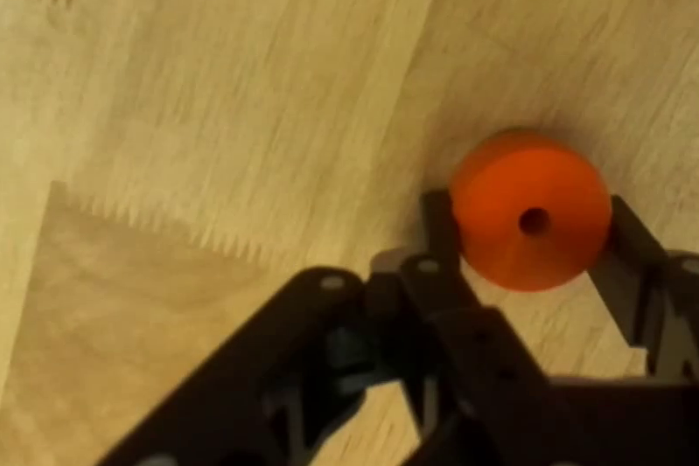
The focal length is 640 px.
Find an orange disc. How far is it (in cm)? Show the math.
Location: (512, 182)
Edges: (514, 128), (550, 288)
Apparent size = √((550 − 514)² + (288 − 128)²) = 164 px
True size ≈ 4.0 cm
Depth = focal length × true size ÷ apparent size = 640 × 4.0 ÷ 164 = 15.6 cm
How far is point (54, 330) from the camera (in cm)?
17.5
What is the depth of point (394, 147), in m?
0.17
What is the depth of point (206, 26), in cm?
15.7
